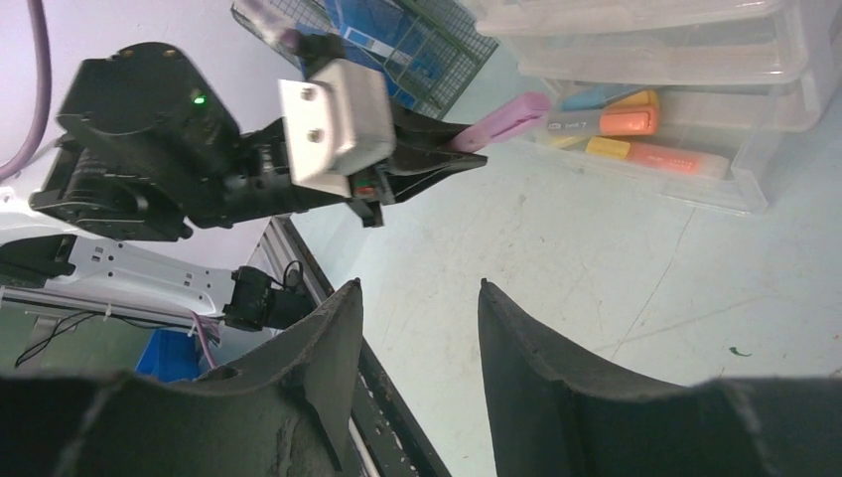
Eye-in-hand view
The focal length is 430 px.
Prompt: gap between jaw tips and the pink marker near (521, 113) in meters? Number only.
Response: 0.15

